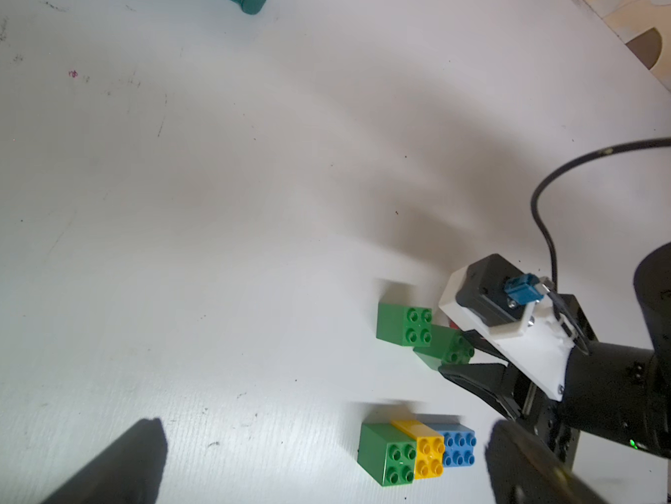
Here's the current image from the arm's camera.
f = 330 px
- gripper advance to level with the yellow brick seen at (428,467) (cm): 10.9
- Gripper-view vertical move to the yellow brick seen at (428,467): down
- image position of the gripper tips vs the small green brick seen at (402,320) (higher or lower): lower
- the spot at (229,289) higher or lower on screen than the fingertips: higher
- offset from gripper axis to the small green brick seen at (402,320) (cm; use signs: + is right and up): 6.5, -9.2
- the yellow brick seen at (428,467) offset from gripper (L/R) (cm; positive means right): 8.6
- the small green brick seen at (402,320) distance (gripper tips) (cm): 20.1
